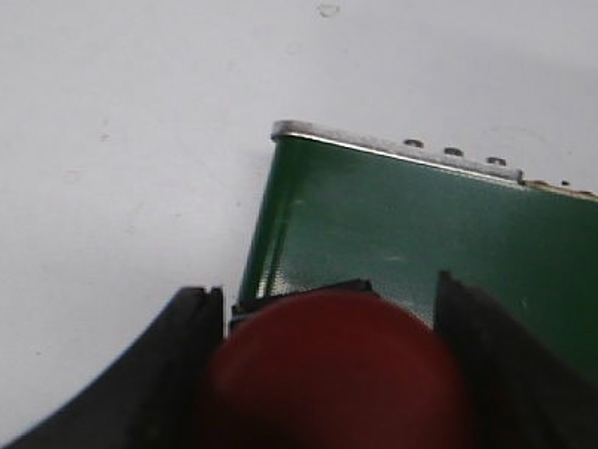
Euclidean distance the spot at pixel (283, 76) to the spot at pixel (100, 216) (centimeters):
9.4
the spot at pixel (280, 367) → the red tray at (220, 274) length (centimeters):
red tray not found
belt (x, y):
(563, 293)
